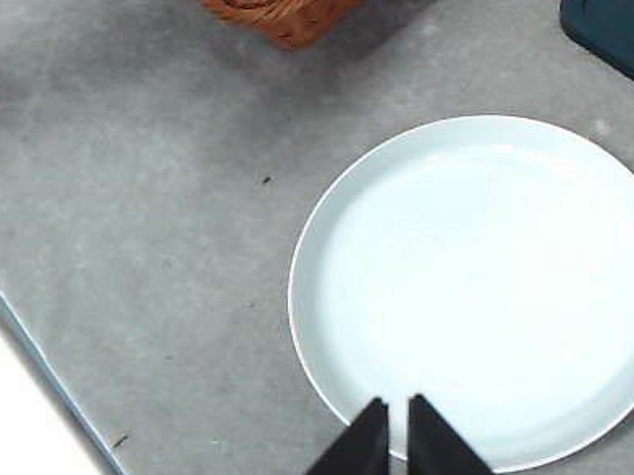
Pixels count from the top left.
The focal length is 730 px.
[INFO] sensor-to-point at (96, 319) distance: 41.4 centimetres
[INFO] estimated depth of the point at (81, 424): 39.4 centimetres
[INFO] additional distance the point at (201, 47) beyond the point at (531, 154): 11.0 centimetres
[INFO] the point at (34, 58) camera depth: 52.2 centimetres
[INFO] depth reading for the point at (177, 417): 37.5 centimetres
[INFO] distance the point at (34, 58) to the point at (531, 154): 34.5 centimetres
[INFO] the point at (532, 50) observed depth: 41.6 centimetres
